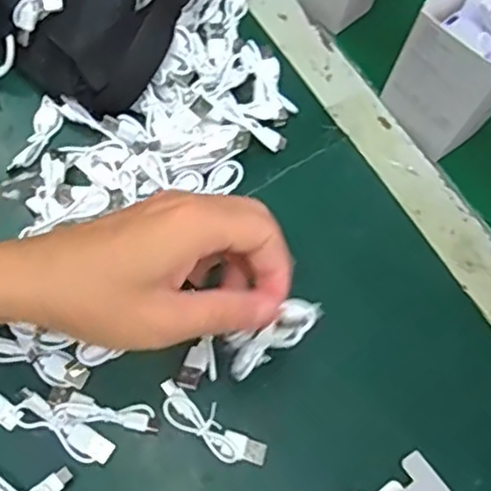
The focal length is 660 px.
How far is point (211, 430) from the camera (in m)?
0.392
